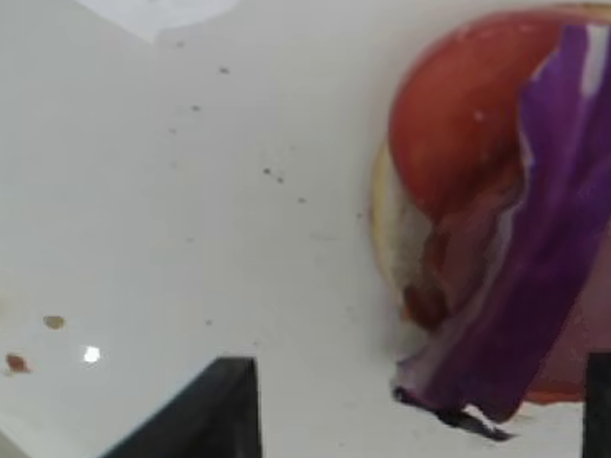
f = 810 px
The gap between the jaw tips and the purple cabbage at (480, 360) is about 0.046 m.
